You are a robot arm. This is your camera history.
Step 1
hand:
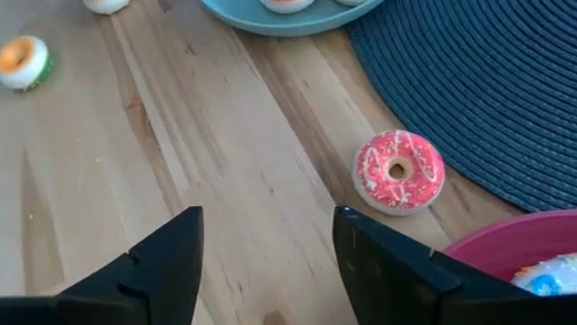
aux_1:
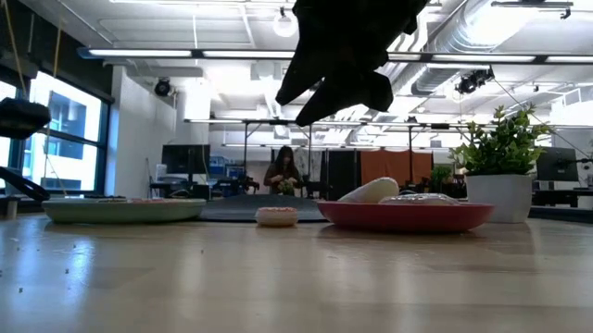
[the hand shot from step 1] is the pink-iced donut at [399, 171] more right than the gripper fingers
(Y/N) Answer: Y
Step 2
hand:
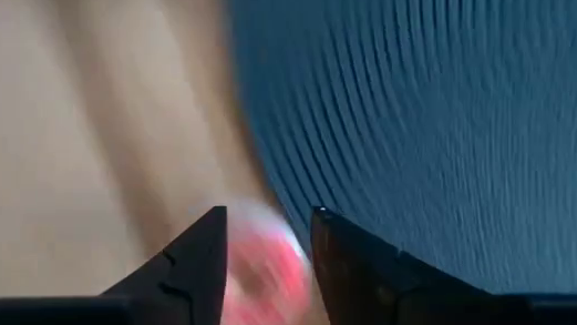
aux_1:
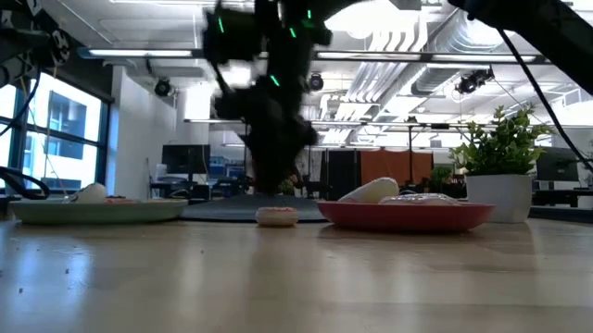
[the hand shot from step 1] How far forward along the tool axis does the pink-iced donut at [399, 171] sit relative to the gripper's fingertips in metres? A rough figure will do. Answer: It's 0.09 m.
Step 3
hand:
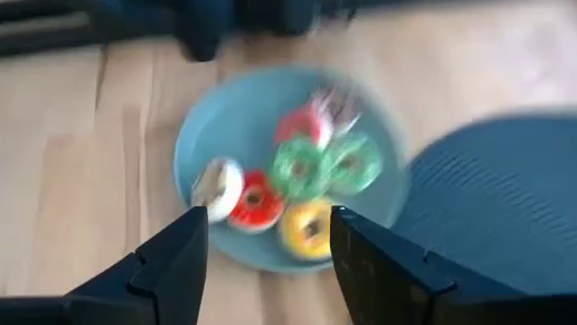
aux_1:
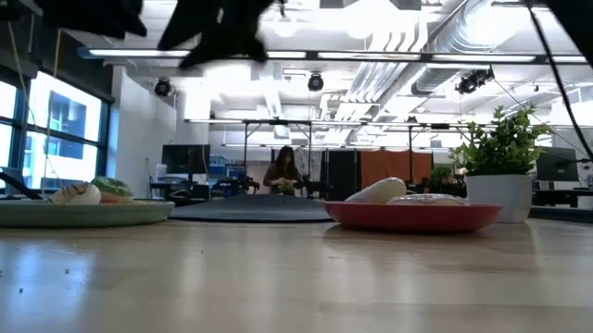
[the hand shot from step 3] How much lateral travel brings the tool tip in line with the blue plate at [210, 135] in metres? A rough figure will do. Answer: That's 0.03 m left.
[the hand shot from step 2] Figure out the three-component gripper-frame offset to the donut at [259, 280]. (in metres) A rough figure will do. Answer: Move the gripper 0.00 m left, 0.04 m down and 0.03 m forward.
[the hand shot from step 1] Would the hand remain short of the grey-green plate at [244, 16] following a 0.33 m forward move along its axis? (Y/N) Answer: N
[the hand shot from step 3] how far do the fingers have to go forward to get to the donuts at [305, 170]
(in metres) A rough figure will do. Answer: 0.15 m from the fingertips.
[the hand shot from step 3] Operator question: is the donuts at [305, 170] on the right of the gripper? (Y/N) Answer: Y
